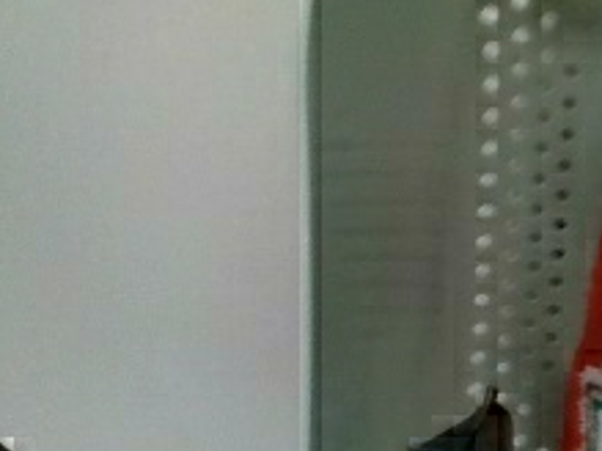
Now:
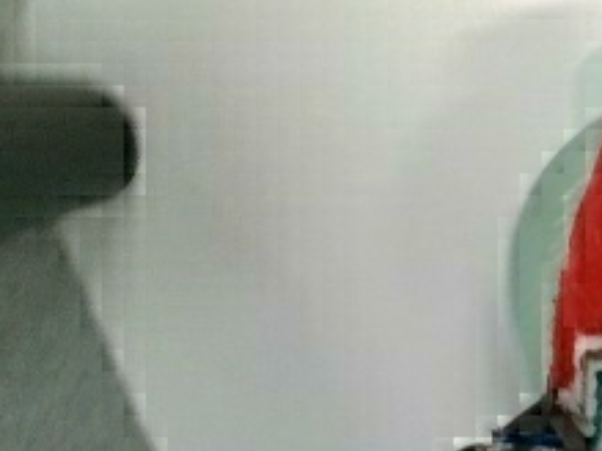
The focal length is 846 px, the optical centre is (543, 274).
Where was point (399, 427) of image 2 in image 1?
out of view
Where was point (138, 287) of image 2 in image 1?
out of view
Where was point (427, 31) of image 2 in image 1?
out of view
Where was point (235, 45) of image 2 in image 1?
out of view
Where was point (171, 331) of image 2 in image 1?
out of view
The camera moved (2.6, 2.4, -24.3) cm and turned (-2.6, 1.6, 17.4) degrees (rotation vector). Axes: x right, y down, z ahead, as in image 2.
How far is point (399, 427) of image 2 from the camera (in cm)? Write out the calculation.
Same point in image 1: out of view, so can't triangulate
Depth ≈ 42.3 cm
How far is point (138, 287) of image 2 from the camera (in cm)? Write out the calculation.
Same point in image 1: out of view, so can't triangulate
Depth ≈ 42.5 cm
